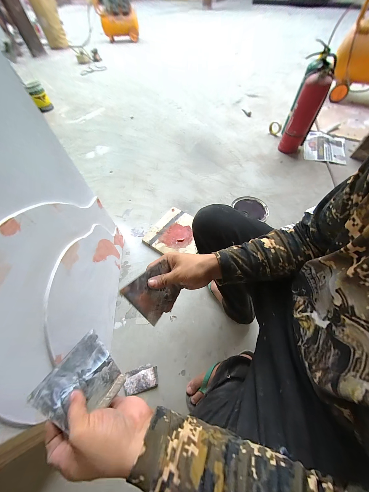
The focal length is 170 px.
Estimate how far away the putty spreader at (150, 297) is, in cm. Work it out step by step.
Edge pixels: (128, 301), (167, 262)
Physical span ≈ 10.7 cm
Apparent span = √((167 − 128)² + (301 − 262)²) = 55 px
Depth = focal length × physical span / apparent span = 170 × 10.7 / 55 = 33.1 cm
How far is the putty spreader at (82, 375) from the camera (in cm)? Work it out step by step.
Edge pixels: (110, 353), (47, 419)
Physical span ≈ 13.5 cm
Apparent span = √((110 − 47)² + (419 − 353)²) = 91 px
Depth = focal length × physical span / apparent span = 170 × 13.5 / 91 = 25.2 cm
